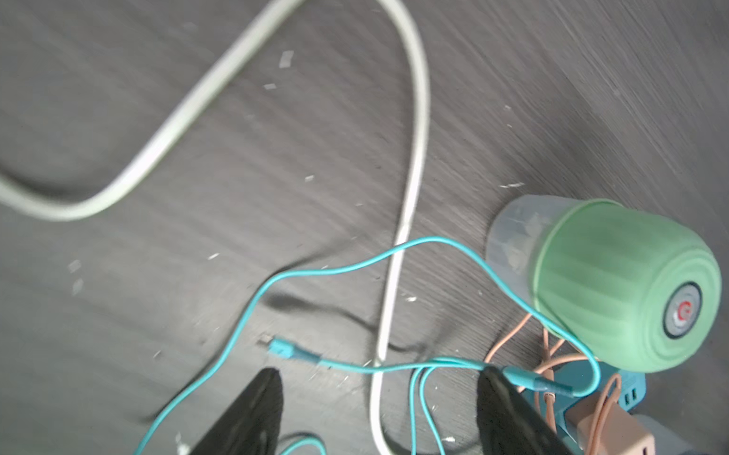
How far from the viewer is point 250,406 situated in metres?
0.080

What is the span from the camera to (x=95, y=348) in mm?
187

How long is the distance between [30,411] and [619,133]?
44.7cm

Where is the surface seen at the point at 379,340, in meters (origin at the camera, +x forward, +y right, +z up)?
(0.229, 0.011, -0.074)

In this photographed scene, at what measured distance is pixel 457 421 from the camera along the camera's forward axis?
0.922ft

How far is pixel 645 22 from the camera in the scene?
0.820 ft

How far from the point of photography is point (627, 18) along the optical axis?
9.60 inches

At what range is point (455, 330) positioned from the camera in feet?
0.849

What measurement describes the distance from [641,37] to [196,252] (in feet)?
1.235

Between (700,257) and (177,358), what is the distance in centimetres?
28.8

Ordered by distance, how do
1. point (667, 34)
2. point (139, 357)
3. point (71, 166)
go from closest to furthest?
1. point (71, 166)
2. point (139, 357)
3. point (667, 34)

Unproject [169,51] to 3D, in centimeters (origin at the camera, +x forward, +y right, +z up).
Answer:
(16.3, -10.1, 8.6)

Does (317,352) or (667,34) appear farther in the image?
(667,34)

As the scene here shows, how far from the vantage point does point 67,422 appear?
19.2 centimetres

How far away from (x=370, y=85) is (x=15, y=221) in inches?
7.79

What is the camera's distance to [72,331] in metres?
0.182

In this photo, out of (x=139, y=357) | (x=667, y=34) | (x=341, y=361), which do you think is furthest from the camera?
(x=667, y=34)

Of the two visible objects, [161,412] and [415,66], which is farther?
[161,412]

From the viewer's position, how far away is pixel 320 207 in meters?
0.204

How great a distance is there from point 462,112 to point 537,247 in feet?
0.324

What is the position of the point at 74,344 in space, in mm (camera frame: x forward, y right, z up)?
(183, -159, -60)

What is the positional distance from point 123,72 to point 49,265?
0.334ft

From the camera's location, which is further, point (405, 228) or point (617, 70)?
point (617, 70)
